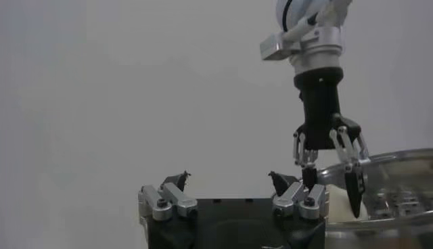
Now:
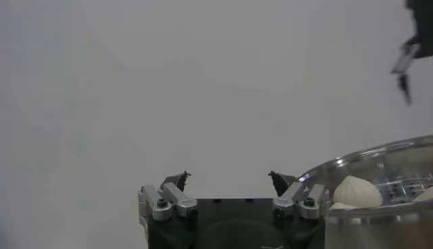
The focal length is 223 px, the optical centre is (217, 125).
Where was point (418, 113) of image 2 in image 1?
[406, 126]
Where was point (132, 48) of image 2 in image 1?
[128, 48]
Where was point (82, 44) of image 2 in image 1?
[78, 41]
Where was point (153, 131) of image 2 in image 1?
[145, 132]
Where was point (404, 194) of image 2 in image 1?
[386, 207]
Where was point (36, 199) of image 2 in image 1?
[24, 195]
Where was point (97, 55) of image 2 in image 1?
[93, 53]
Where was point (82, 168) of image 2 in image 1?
[72, 166]
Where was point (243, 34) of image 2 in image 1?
[239, 39]
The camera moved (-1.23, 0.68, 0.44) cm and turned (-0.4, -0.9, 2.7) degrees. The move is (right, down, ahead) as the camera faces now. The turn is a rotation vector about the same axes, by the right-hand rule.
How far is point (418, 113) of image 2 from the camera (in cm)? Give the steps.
In image 1: (406, 126)
Lens distortion: small
Without the rotation = (406, 126) rotated by (0.4, 0.9, -2.7) degrees = (412, 115)
Disparity in x = 412 - 418 = -6 px, too small to triangulate
Estimated depth ≈ 63.2 cm
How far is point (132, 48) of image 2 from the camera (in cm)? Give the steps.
In image 1: (128, 48)
Lens distortion: small
Without the rotation = (128, 48) rotated by (0.4, 0.9, -2.7) degrees = (128, 51)
Disparity in x = 128 - 132 = -4 px, too small to triangulate
Estimated depth ≈ 68.6 cm
